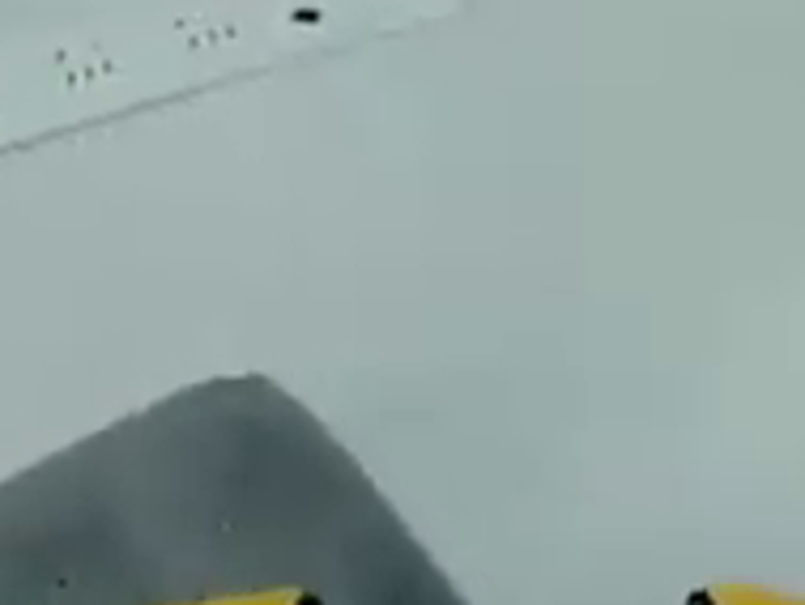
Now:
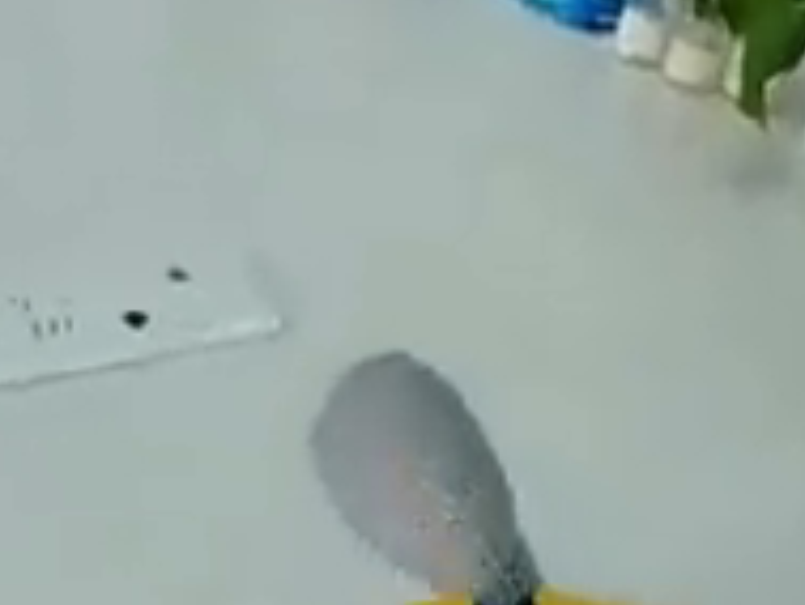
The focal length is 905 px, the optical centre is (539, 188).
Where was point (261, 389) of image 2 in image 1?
[458, 66]
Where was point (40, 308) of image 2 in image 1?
[195, 22]
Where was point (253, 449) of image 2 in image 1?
[460, 123]
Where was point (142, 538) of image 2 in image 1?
[345, 228]
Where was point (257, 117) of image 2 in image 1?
out of view
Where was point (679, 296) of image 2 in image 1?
out of view
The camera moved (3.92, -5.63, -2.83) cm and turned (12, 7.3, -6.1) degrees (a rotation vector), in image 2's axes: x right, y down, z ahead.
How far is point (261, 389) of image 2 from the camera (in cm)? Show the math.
In image 1: (458, 66)
Lens distortion: too large to triangulate
Depth: about 31.0 cm
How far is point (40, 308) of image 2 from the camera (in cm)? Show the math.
In image 1: (195, 22)
Lens distortion: too large to triangulate
Depth: about 30.5 cm
